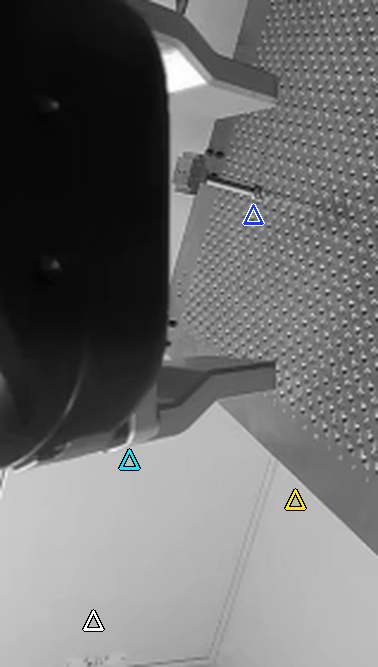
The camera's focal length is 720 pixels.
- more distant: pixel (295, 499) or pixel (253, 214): pixel (295, 499)
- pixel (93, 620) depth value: 177 cm
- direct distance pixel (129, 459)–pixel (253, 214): 94 cm
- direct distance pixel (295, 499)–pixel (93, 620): 56 cm
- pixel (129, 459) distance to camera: 167 cm
